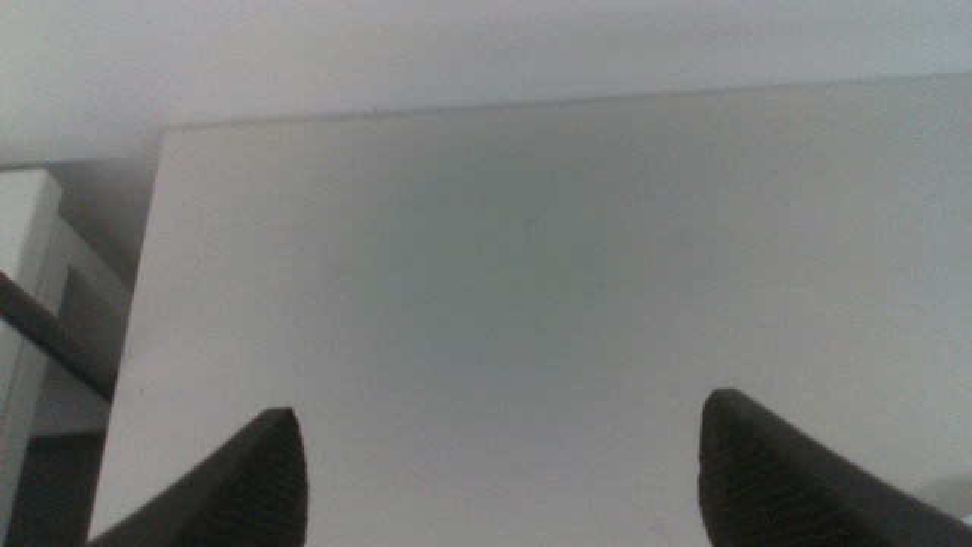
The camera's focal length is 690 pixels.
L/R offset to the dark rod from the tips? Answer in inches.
left by 10.1
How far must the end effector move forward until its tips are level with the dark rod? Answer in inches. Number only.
9.8
